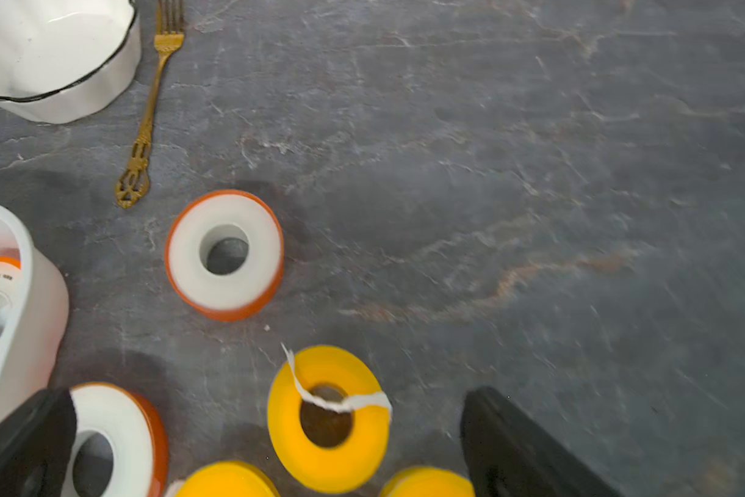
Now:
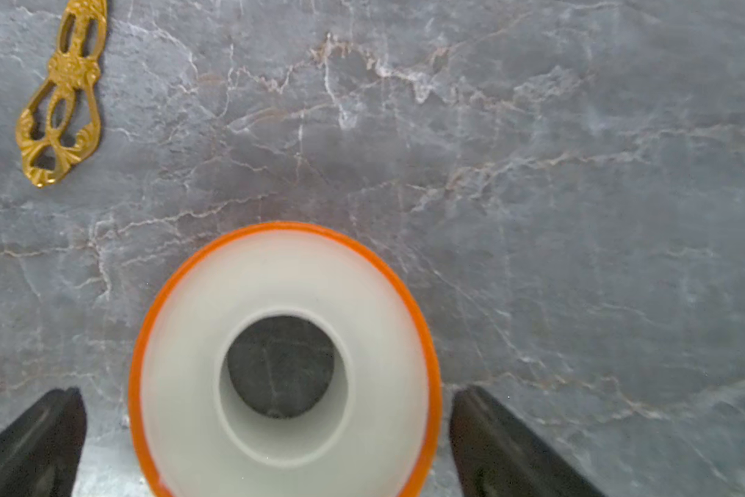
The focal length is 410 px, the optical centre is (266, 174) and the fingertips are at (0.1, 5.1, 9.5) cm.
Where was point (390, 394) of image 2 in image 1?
[266, 248]
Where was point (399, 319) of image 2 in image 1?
[267, 219]
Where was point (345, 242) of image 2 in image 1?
[247, 196]
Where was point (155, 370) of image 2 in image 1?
[174, 253]
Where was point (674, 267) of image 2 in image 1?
[400, 199]
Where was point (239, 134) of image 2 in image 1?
[207, 177]
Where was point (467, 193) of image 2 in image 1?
[306, 184]
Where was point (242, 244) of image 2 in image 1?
[205, 202]
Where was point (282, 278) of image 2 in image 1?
[222, 211]
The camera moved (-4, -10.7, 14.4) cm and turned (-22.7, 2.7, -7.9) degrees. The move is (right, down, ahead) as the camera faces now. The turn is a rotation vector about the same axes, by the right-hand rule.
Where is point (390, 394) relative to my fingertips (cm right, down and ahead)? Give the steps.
In image 1: (266, 248)
Lens distortion: small
Without the rotation = (266, 248) rotated by (22.7, -2.7, 7.9) degrees = (248, 82)
Parallax in y = 82 - 394 = -312 px
Pixels from centre = 82 - 174 = -92 px
Depth = (focal length * move down - pixels from centre * move ahead) / parallax = (410 * (-10.7) - (-92) * 14.4) / (-312) = (-4387 - (-1324.8)) / (-312) = -3062.2 / (-312) = 9.8 cm
Right of the camera: about 3.0 cm
Down from the camera: about 4.9 cm
From the fingertips = (right, down, depth) - fingertips = (3.0, 4.9, 9.8) - (0.1, 5.1, 9.5) = (2.9, -0.2, 0.3) cm
Between the fingers? maybe
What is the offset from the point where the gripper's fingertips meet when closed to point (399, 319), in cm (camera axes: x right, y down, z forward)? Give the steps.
In image 1: (267, 219)
Lens distortion: small
Without the rotation = (267, 219) rotated by (22.7, -2.7, 7.9) degrees = (252, 52)
Parallax in y = 52 - 319 = -267 px
Pixels from centre = 52 - 174 = -122 px
Depth = (focal length * move down - pixels from centre * move ahead) / parallax = (410 * (-10.7) - (-122) * 14.4) / (-267) = (-4387 - (-1756.8)) / (-267) = -2630.2 / (-267) = 9.9 cm
Right of the camera: about 3.2 cm
Down from the camera: about 3.2 cm
From the fingertips = (right, down, depth) - fingertips = (3.2, 3.2, 9.9) - (0.1, 5.1, 9.5) = (3.1, -1.9, 0.4) cm
Between the fingers? maybe
